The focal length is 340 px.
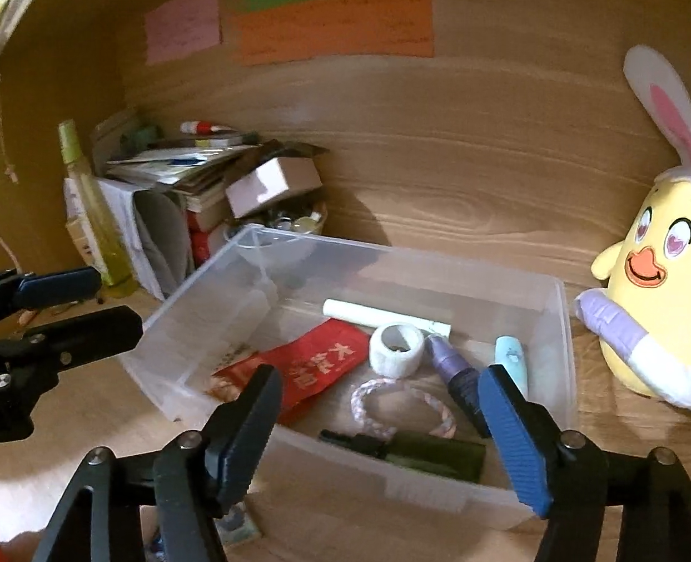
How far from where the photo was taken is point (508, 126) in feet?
0.83

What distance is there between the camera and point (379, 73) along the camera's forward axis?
0.895 ft

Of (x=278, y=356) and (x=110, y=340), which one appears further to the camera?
(x=278, y=356)

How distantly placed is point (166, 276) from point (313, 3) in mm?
311

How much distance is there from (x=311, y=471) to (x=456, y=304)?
16.1 cm

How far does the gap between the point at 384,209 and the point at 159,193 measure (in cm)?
23.1

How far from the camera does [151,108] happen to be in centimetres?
39.9

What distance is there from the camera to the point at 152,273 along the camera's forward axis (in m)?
0.31

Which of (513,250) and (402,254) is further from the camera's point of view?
(513,250)

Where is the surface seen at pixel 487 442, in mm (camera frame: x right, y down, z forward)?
(92, 107, 195)

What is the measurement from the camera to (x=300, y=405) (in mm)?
221

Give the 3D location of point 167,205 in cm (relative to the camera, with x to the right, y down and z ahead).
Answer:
(-17.8, -7.5, 30.3)

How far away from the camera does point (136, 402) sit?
241 mm

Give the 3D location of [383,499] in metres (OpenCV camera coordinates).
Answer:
(0.019, 0.124, 0.165)

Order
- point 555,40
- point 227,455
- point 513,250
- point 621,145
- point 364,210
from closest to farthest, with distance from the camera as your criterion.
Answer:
point 227,455, point 555,40, point 621,145, point 513,250, point 364,210

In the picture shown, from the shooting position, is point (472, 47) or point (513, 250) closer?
point (472, 47)

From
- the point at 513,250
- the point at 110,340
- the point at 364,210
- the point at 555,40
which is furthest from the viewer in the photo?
the point at 364,210

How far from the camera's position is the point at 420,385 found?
23.8cm

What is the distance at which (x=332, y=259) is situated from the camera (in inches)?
10.78

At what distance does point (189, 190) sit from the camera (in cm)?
30.2

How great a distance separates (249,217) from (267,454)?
0.751 feet

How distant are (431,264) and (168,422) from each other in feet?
0.77

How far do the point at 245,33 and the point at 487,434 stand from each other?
0.43 metres
